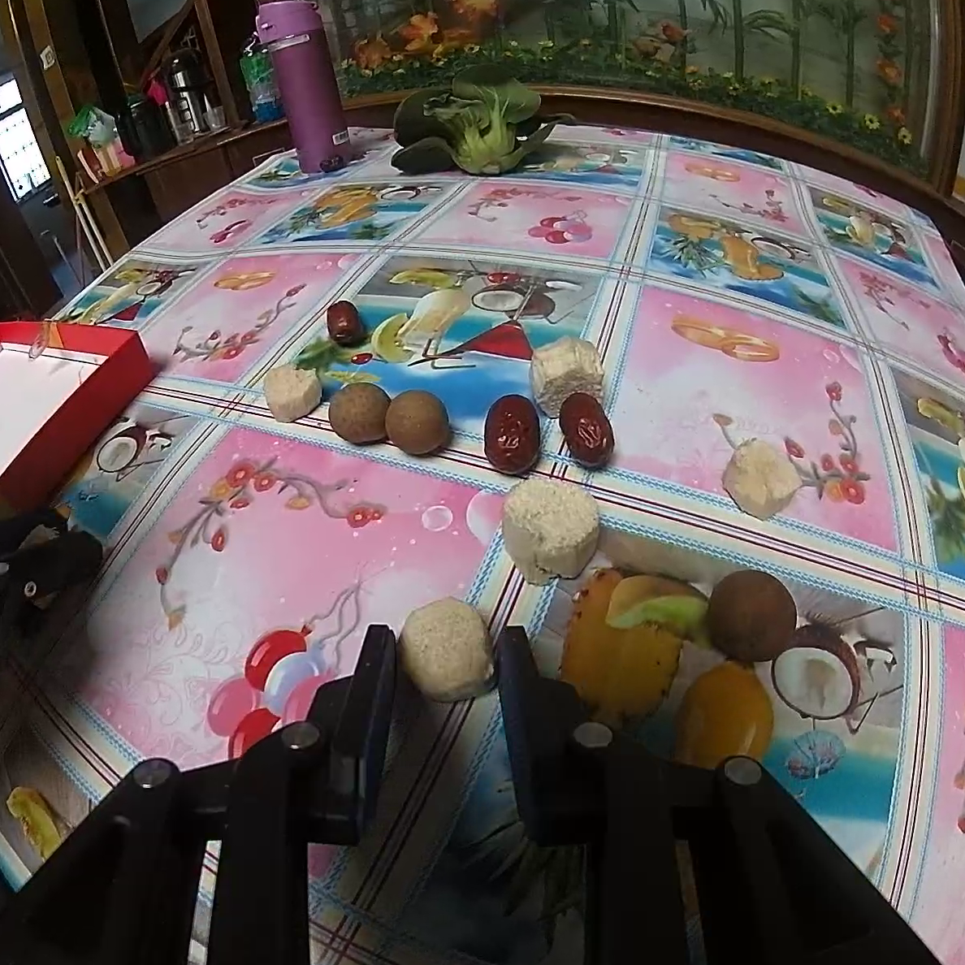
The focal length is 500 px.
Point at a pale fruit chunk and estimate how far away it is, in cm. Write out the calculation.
Position in the image: (447, 648)
Edge pixels: (436, 600), (456, 701)
Apparent span = sqrt((456 - 436)**2 + (701 - 600)**2) = 103 px
True span ~ 2.5 cm
Depth = focal length * true span / apparent span = 500 * 2.5 / 103 = 12.1 cm
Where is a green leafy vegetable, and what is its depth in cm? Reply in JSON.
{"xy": [472, 124], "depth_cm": 31.2}
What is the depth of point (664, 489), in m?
0.151
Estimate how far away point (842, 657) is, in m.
0.108
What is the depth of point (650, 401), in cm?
17.5
